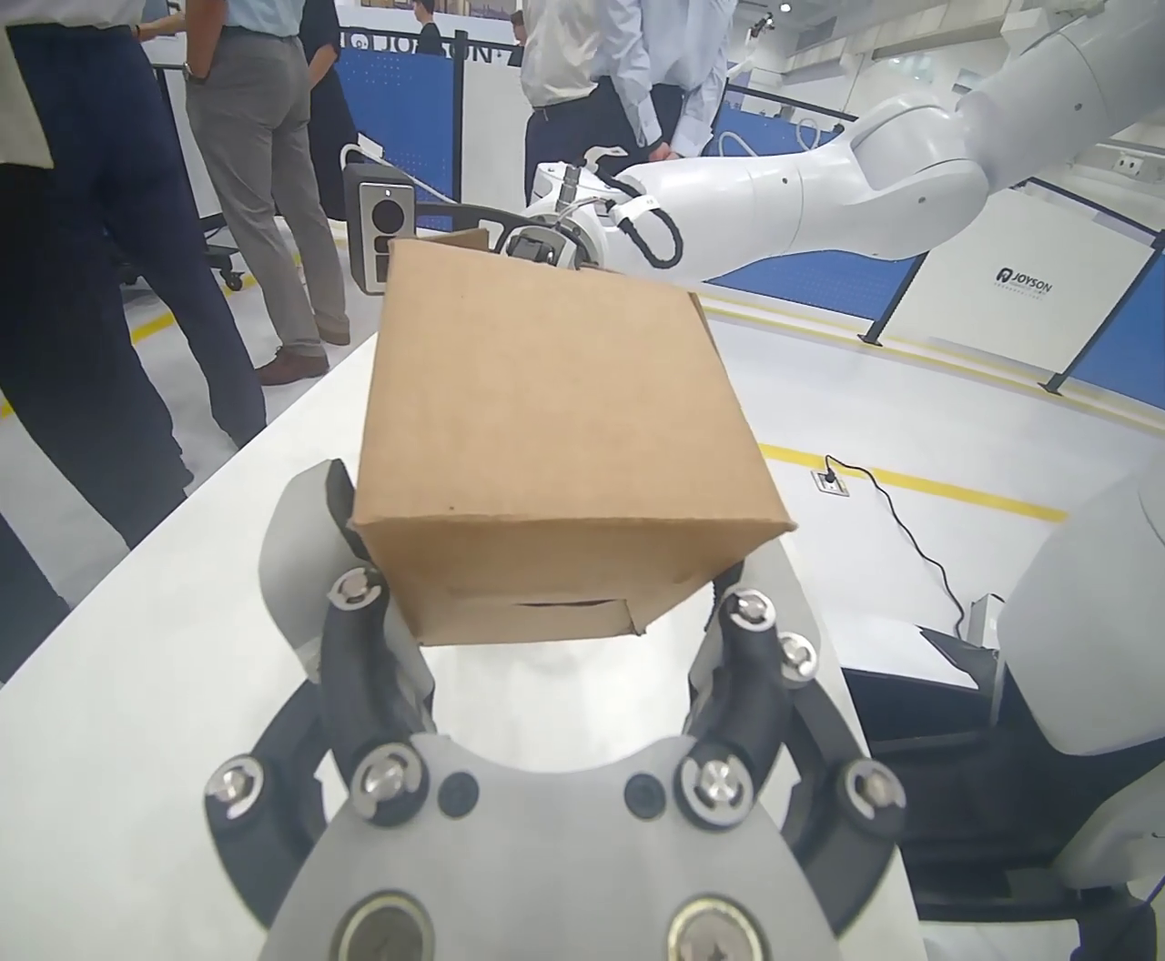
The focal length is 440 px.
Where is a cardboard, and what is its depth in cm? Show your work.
Location: (564, 469)
Endpoints: (364, 434), (776, 493)
Size in the image = √((776 − 364)² + (493 − 434)²) = 416 px
Actual size ≈ 8.0 cm
Depth = focal length × actual size ÷ size in the image = 440 × 8.0 ÷ 416 = 8.5 cm
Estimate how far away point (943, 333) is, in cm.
287.5
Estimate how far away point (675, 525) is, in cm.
8.1
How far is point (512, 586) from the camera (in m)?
0.100
